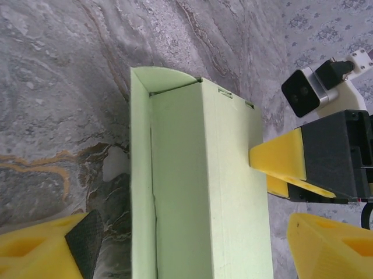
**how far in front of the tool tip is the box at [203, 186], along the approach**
0.030 m.

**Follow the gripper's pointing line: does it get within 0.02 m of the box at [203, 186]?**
Yep.

